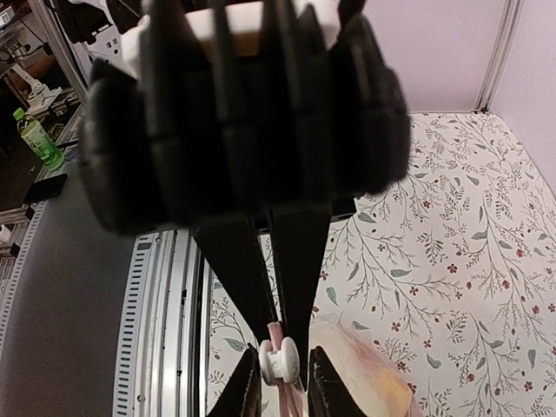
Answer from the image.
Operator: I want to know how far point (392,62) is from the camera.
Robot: 585 mm.
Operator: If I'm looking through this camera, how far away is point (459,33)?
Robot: 515 mm.
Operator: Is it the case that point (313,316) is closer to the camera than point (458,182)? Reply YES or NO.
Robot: YES.
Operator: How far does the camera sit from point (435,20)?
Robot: 497 mm.
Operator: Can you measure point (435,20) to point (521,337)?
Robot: 636 mm.
